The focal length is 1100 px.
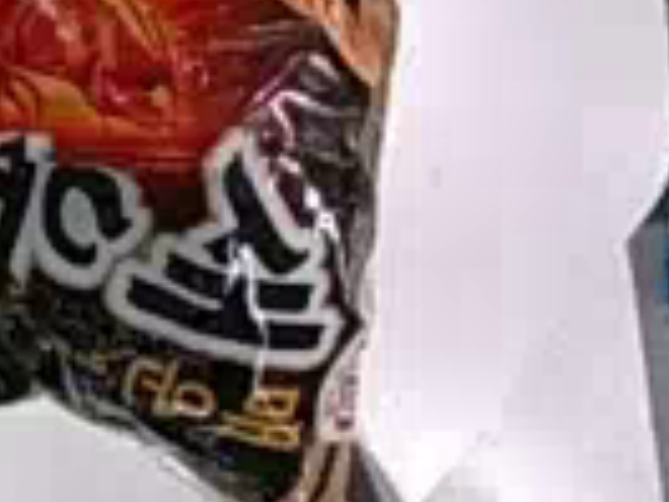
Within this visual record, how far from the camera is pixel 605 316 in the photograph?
2.679 feet

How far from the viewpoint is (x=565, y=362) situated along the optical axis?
2.575 ft

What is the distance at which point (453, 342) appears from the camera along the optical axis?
58.6 centimetres

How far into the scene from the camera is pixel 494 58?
0.527 metres

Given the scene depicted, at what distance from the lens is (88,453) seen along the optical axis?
1.363 feet

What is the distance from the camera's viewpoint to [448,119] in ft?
1.691

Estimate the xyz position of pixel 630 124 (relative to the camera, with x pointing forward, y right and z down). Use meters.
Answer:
(0.658, 0.175, -0.077)

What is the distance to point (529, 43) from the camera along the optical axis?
1.789ft

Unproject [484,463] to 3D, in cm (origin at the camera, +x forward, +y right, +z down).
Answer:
(73.0, 9.5, 13.5)

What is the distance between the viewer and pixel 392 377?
0.553 m

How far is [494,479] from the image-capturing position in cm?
74.5
